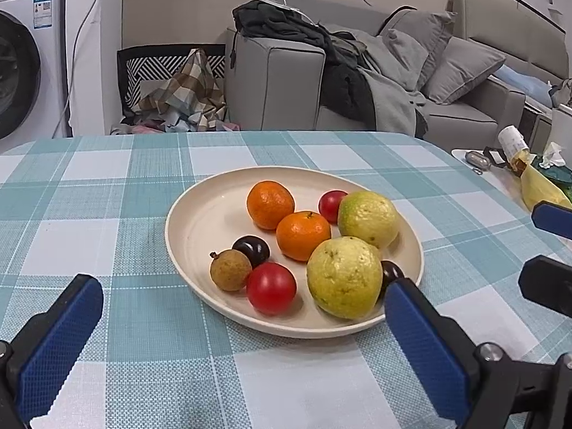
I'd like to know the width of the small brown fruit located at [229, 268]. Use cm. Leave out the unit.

2.7

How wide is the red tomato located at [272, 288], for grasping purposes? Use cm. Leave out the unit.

3.1

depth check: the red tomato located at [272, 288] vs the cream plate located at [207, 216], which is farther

cream plate

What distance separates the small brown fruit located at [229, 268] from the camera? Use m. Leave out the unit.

0.213

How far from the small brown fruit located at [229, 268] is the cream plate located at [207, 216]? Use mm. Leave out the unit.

81

